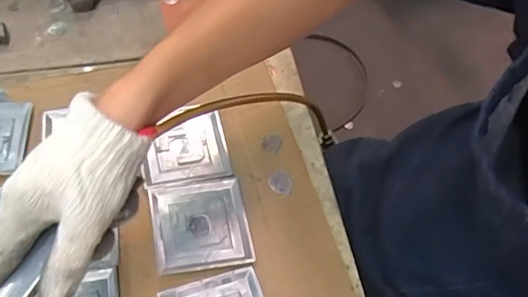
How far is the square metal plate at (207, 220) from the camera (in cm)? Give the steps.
Edge pixels: (153, 235), (248, 222)
Actual size: about 9.2 cm
Size in the image = sqrt((248 - 153)^2 + (235 - 222)^2) = 96 px
Focal length: about 490 px
Distance = focal length * actual size / size in the image = 490 * 9.2 / 96 = 47.0 cm
